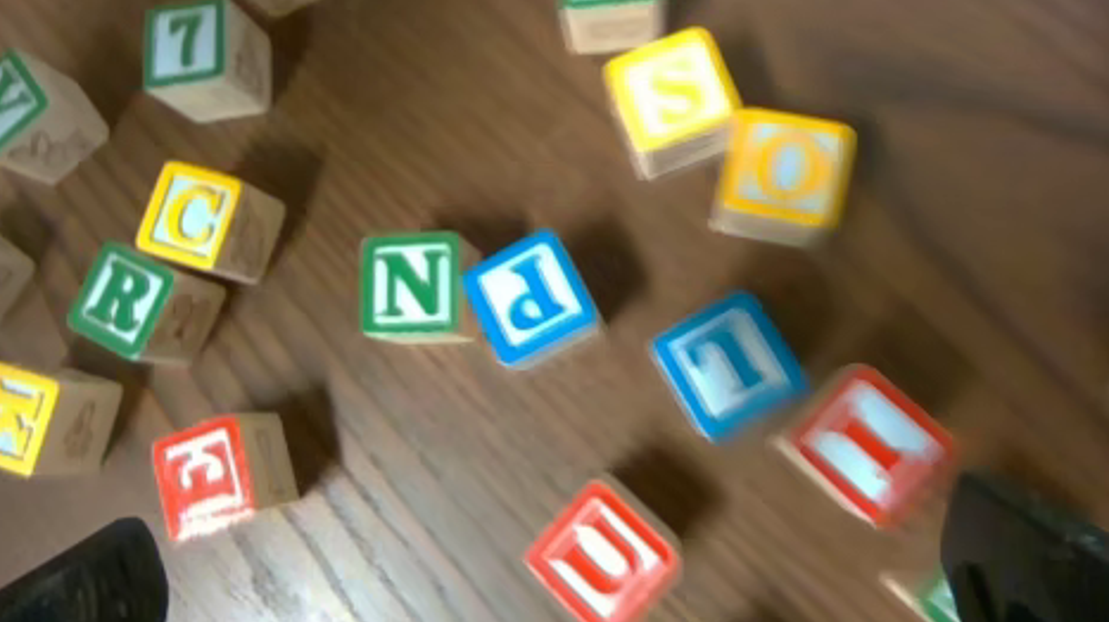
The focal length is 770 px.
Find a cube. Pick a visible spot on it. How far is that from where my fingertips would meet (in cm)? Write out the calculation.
Where the fingertips would meet: pixel (525, 564), depth ≈ 9.5 cm
Cube: pixel (210, 229), depth ≈ 23.9 cm
Ahead = object depth − fingertip depth = 23.9 − 9.5 = 14.4 cm
Right of the fingertips ≈ -9.8 cm
Down from the fingertips ≈ -5.1 cm
Total distance = √(ahead² + right² + down²) = √(14.4² + (-9.8)² + (-5.1)²) = 18.1 cm
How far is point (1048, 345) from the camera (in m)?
0.218
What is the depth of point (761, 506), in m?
0.224
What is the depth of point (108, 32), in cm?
29.5
